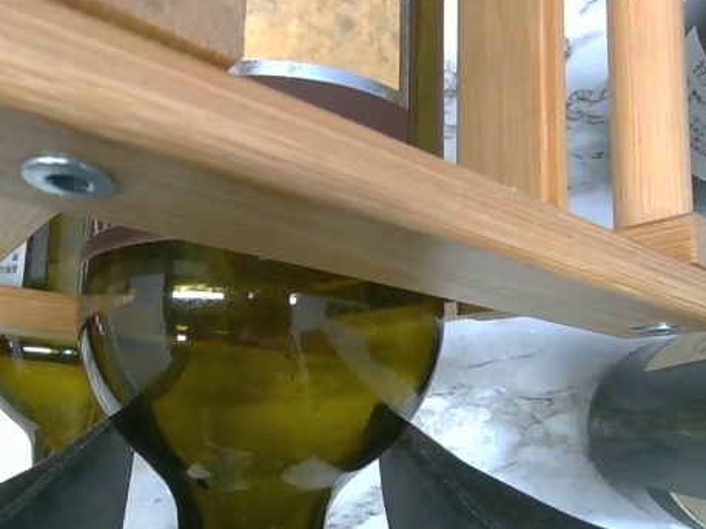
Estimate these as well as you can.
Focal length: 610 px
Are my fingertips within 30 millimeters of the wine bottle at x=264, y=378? no
